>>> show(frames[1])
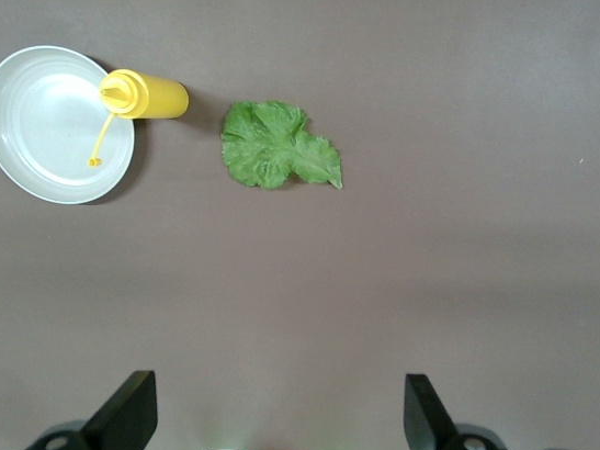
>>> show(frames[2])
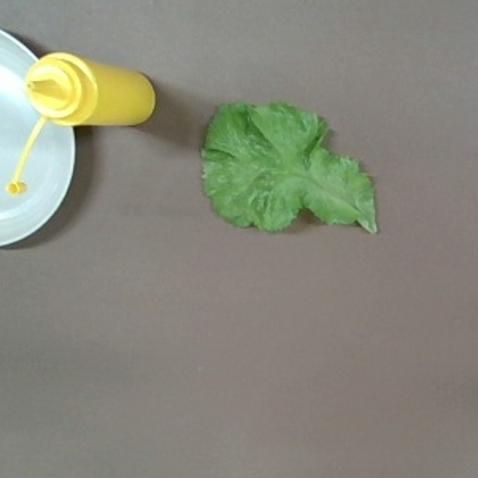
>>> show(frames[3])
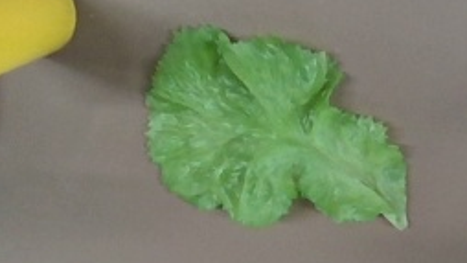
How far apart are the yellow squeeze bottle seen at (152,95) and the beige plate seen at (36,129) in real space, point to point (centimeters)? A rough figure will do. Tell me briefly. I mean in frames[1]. About 24 cm.
